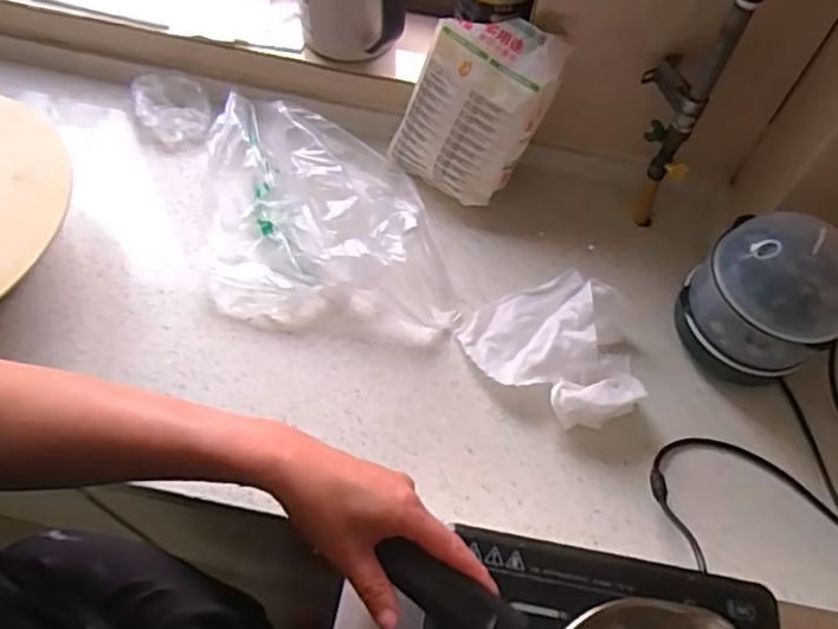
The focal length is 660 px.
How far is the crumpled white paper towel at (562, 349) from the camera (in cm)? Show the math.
Edges: (468, 359), (620, 299)
Physical size ≈ 18.7 cm
Size in the image = sqrt((620 - 468)^2 + (359 - 299)^2) = 163 px
Distance = focal length * physical size / size in the image = 660 * 18.7 / 163 = 75.7 cm
